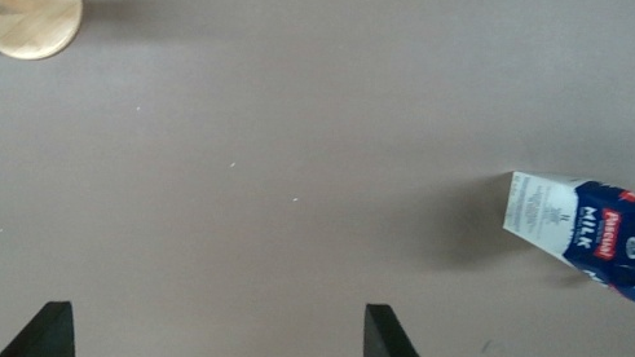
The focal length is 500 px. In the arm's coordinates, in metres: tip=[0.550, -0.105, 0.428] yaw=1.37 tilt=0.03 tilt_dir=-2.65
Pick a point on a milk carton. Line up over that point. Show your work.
Milk carton: pixel (598, 227)
Where the gripper would land: (248, 173)
Error right in the image ≈ 0.324 m
Error up in the image ≈ -0.039 m
Image right, in the arm's axes = (cos(yaw), sin(yaw)) = (cos(1.37), sin(1.37)) = (0.199, 0.980)
Image up, in the arm's axes = (-sin(yaw), cos(yaw)) = (-0.980, 0.199)
Move = error right × image right + error up × image up = 0.324 × (0.199, 0.980) + (-0.039) × (-0.980, 0.199) = (0.103, 0.310) m
Goal = tip + move = (0.550, -0.105) + (0.103, 0.310) = (0.653, 0.205) m
Length of the move = √(0.103² + 0.310²) = 0.327 m
Lined up before moving (within 0.02 m)? 0.327 ≥ 0.02, so no
